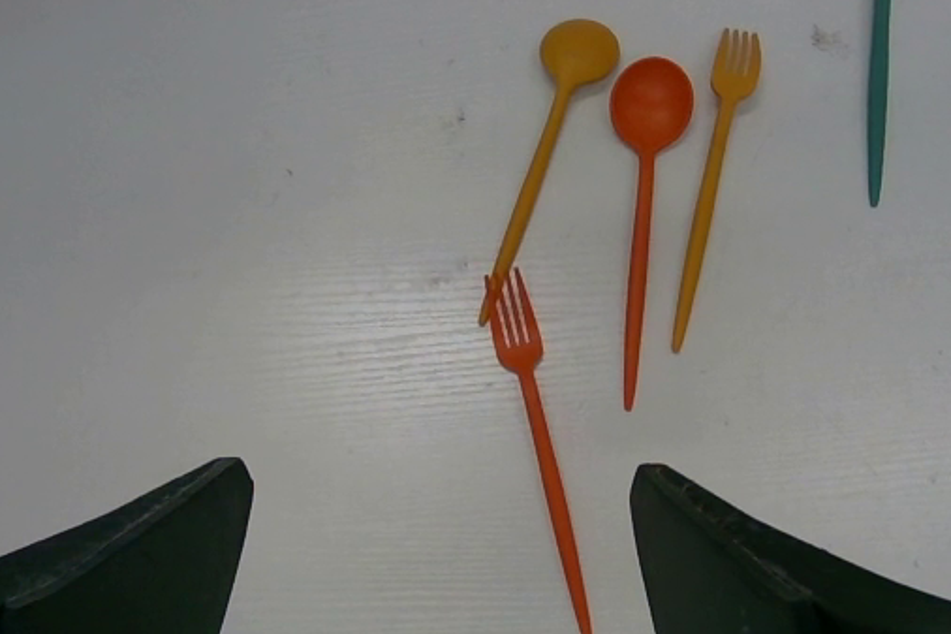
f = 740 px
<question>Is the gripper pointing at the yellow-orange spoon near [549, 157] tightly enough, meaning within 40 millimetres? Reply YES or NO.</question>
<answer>NO</answer>
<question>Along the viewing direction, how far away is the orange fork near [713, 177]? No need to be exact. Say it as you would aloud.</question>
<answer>three hundred fifty-nine millimetres</answer>
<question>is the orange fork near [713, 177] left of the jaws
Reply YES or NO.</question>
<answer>NO</answer>
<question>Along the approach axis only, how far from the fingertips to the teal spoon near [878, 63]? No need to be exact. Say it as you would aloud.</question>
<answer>two hundred eighty-one millimetres</answer>
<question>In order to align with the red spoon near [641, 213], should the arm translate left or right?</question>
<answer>right</answer>
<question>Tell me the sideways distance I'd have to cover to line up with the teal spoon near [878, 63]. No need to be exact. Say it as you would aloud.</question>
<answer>right two hundred thirteen millimetres</answer>
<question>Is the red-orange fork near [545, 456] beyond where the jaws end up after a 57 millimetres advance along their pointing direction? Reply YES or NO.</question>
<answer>YES</answer>
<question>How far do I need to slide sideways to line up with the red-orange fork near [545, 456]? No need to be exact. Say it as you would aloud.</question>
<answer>right forty-two millimetres</answer>
